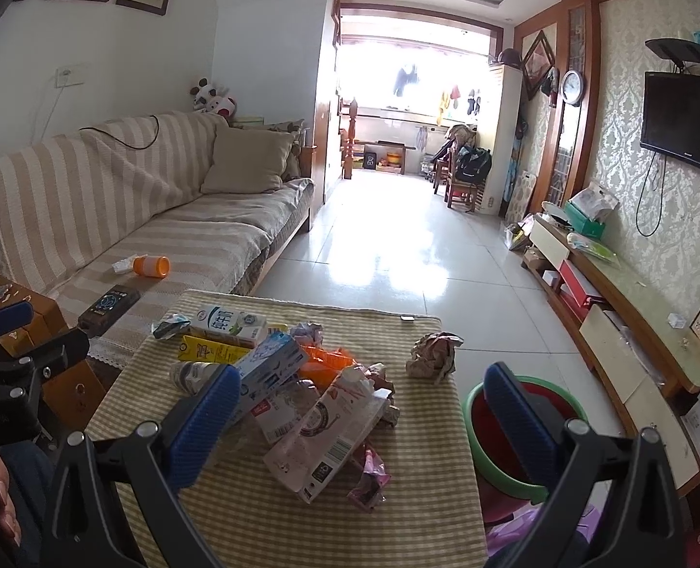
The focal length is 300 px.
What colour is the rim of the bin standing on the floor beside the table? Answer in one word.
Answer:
Green
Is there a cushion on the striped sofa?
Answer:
Yes, at its far end
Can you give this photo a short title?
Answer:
Litter piled on a checked tablecloth
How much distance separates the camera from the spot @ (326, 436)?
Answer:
29.1 cm
